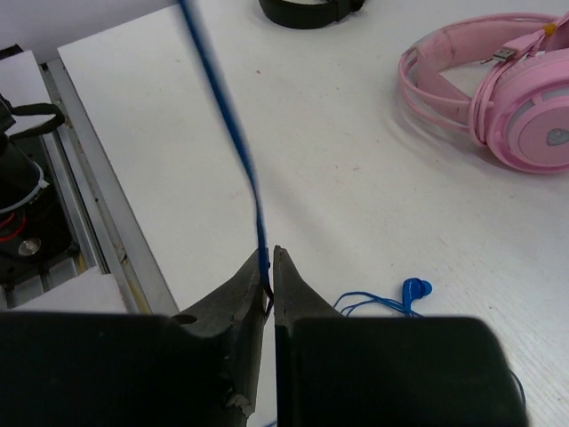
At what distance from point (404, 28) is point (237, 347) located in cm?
52.1

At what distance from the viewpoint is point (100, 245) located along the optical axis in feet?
1.074

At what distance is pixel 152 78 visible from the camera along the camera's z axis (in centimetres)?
45.3

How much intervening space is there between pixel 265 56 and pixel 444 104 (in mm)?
250

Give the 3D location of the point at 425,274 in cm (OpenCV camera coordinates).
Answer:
(11.1, 4.4, 27.4)

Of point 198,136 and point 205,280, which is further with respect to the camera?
point 198,136

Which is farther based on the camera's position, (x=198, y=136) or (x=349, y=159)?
(x=198, y=136)

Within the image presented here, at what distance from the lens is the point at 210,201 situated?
33.3cm

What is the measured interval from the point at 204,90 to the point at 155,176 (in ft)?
0.462

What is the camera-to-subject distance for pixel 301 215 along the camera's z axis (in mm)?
314

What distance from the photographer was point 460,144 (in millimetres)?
345

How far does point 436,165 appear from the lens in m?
0.334

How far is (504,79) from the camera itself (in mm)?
279

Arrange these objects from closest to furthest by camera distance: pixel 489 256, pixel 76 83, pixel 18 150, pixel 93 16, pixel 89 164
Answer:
pixel 489 256 → pixel 18 150 → pixel 89 164 → pixel 76 83 → pixel 93 16

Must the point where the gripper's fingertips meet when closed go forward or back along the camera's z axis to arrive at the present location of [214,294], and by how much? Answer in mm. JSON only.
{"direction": "back", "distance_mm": 55}

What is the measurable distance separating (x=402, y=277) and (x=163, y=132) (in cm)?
29.6

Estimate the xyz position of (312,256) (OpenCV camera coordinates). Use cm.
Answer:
(2.3, 3.2, 29.1)

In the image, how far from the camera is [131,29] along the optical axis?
529mm

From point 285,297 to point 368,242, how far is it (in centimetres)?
21.4

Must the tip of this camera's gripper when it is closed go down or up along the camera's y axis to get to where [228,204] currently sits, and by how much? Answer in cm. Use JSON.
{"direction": "up", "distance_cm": 3.0}

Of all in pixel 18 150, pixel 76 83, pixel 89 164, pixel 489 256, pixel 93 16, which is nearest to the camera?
pixel 489 256

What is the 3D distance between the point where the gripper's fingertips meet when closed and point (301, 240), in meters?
0.152

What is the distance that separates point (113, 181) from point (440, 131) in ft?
1.137

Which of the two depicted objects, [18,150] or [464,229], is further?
[18,150]

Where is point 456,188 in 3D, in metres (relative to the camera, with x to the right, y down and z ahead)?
(0.157, -0.028, 0.317)

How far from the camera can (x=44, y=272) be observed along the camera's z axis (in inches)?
12.11

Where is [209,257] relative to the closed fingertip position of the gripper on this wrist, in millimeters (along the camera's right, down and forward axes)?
(-58, 17, 150)
